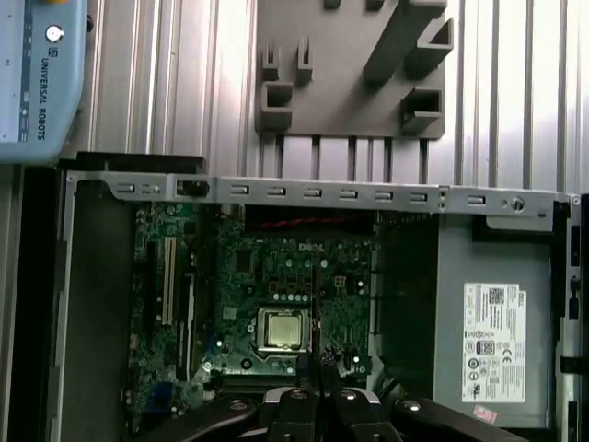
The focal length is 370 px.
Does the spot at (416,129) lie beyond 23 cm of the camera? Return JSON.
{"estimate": true}
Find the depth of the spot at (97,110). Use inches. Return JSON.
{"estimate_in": 15.4}
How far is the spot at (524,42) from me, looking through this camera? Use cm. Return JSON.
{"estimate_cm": 41.1}
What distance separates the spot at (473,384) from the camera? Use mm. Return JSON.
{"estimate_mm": 237}
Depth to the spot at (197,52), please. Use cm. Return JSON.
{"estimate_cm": 39.5}
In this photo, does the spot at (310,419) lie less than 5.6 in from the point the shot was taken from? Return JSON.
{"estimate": true}
